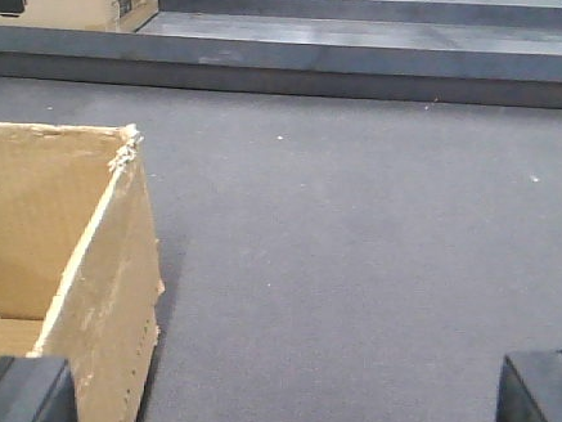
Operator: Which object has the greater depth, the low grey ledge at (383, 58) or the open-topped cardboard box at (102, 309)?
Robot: low grey ledge
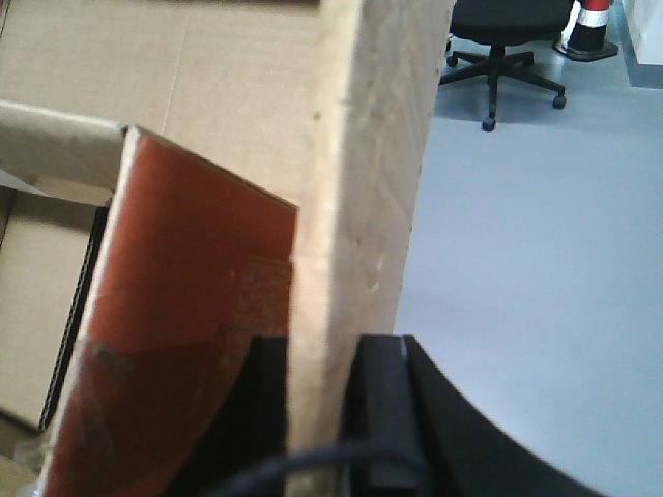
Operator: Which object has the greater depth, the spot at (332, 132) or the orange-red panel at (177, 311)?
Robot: orange-red panel at (177, 311)
